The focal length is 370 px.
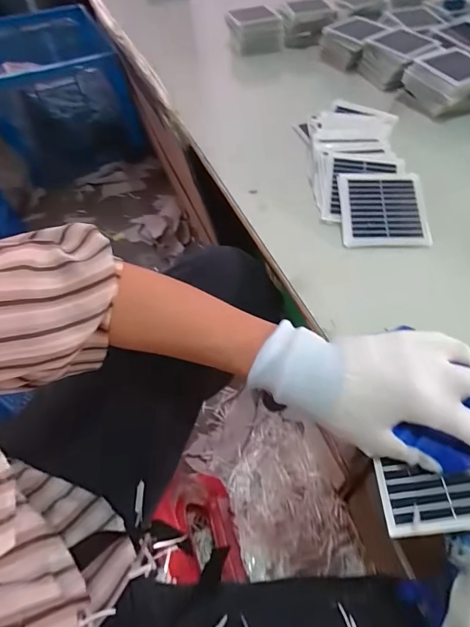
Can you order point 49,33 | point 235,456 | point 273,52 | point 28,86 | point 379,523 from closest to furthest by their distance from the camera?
1. point 273,52
2. point 379,523
3. point 235,456
4. point 28,86
5. point 49,33

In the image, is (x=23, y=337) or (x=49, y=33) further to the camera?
(x=49, y=33)

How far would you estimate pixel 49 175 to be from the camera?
5.747ft

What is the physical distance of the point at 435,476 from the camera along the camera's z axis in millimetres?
263

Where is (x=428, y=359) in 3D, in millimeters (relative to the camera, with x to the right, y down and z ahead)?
(137, 30, 253)

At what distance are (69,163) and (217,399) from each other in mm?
1318

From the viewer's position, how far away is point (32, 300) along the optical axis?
268 mm

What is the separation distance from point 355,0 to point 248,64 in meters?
0.273

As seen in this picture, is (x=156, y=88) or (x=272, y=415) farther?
(x=272, y=415)

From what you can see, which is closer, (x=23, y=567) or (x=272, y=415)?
(x=23, y=567)

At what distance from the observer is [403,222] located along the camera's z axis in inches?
14.82

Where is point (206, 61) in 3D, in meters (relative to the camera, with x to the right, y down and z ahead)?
(-0.070, -0.606, 0.790)

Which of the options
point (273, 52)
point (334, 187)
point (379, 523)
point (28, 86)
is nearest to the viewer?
point (334, 187)

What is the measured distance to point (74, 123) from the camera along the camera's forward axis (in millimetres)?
1576

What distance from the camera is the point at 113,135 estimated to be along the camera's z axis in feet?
5.287

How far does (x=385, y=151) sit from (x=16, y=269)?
1.312 ft

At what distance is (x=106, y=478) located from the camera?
0.446 metres

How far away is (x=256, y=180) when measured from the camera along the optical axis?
1.010 m

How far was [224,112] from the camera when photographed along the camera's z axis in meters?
0.891

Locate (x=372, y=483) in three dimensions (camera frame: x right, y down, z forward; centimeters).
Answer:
(32.5, 37.3, 90.1)

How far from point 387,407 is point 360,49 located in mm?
626

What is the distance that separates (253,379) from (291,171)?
0.798m

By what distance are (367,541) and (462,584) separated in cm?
66.3
